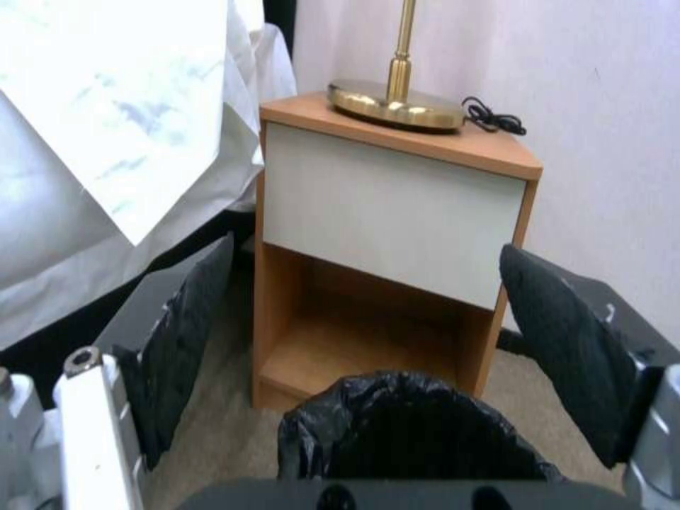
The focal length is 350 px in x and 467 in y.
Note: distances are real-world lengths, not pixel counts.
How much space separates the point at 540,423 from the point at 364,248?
1.782ft

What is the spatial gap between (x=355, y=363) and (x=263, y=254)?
0.27 meters

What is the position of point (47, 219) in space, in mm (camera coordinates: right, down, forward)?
(-199, -18, 234)

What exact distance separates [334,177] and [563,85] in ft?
1.84

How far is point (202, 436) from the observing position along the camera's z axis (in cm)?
61.6

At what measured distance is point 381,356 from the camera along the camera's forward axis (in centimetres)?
73.4

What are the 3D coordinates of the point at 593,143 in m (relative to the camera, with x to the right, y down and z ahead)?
(0.550, -0.178, 0.730)

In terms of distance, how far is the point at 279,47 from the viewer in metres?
0.77

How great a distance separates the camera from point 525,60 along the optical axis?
0.72 meters

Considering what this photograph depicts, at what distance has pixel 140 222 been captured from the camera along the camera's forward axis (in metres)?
0.25

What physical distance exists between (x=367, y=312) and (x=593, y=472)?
514 mm

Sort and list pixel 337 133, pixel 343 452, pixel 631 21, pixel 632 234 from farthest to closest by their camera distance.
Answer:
pixel 632 234 > pixel 631 21 > pixel 337 133 > pixel 343 452

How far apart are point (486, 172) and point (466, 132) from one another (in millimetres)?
138

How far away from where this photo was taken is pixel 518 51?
721 mm

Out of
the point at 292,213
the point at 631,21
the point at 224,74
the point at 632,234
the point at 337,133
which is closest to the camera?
the point at 224,74

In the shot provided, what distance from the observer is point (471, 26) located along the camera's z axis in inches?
28.79

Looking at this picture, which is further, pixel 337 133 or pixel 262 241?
pixel 262 241

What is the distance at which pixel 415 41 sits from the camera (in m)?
0.77

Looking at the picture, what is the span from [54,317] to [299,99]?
41.5 centimetres

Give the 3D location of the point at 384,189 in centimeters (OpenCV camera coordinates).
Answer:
(6.4, -6.7, 47.8)

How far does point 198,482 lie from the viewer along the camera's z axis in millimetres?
554

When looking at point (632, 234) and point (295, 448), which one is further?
point (632, 234)

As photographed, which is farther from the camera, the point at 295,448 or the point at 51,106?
the point at 295,448
